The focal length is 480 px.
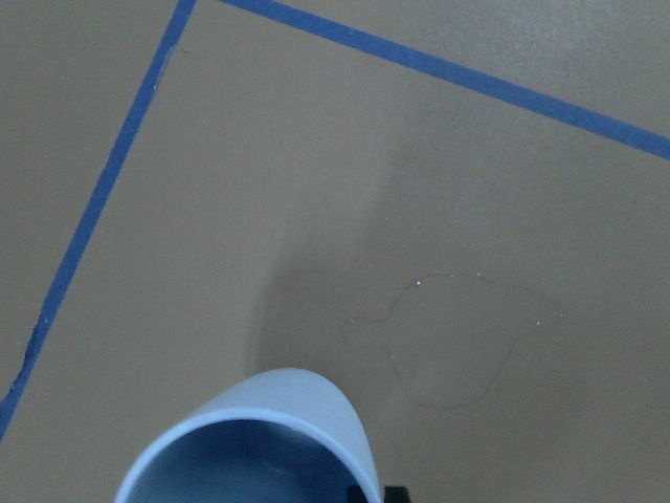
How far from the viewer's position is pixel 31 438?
0.268 meters

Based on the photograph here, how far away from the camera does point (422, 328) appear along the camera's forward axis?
9.71 inches

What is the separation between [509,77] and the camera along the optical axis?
0.250m

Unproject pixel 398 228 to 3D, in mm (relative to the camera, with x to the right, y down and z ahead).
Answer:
(33, -11, 252)

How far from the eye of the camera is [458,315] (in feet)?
0.803

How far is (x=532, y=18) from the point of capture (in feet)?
0.821

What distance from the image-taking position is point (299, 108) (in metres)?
0.262

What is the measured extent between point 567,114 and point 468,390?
5.83 inches

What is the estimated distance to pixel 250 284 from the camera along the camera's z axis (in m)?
0.259

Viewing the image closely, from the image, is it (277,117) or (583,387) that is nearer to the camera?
(583,387)

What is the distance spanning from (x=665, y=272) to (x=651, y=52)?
4.35 inches

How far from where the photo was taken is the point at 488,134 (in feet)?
0.817

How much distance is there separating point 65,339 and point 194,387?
80 millimetres

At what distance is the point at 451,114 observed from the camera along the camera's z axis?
0.252 metres

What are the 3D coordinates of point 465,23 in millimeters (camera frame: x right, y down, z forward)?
(69, -119, 254)

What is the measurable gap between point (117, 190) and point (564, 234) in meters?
0.241

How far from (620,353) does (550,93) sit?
0.134 m

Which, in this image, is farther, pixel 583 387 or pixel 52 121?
pixel 52 121

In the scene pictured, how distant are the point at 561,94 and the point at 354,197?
11.8 cm

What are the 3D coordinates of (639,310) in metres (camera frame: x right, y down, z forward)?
(0.148, 0.030, 0.235)
